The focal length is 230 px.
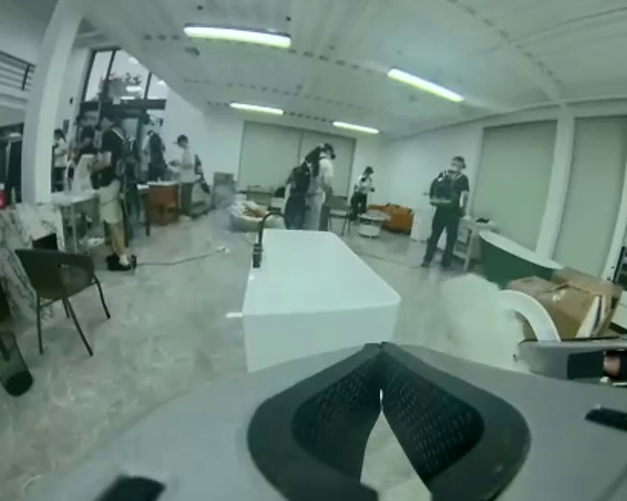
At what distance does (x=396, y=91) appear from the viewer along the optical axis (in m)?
3.242

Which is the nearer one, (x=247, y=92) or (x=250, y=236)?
(x=250, y=236)

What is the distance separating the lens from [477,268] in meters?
3.040

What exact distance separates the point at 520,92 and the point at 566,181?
142.1 cm

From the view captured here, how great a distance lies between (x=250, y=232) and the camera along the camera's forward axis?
427.8 cm

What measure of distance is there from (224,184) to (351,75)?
14.072ft

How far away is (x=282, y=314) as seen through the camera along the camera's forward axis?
93.5 centimetres

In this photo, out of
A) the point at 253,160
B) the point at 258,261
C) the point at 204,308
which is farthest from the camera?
the point at 253,160

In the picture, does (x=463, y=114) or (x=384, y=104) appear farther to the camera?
(x=384, y=104)

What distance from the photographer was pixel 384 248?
4004 millimetres

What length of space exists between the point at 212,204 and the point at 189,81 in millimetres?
3021

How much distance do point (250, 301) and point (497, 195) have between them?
3.952m

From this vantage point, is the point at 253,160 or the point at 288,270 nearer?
the point at 288,270

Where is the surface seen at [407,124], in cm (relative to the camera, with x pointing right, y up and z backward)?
(212.7, 303.2, -475.2)

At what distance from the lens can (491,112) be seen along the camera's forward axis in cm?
283.3

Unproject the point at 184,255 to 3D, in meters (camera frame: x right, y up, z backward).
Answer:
(-1.636, -0.074, -2.917)

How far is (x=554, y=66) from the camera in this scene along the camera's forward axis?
1196 millimetres

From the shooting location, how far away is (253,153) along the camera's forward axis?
19.356 feet

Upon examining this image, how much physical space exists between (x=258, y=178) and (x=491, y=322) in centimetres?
648.9

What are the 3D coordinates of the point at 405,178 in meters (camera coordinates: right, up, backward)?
(2.323, 1.870, -5.460)

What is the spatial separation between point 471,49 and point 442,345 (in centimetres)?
303.6

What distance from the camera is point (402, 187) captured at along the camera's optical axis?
18.320 feet

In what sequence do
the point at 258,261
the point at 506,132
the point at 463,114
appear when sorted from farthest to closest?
the point at 463,114 > the point at 506,132 > the point at 258,261
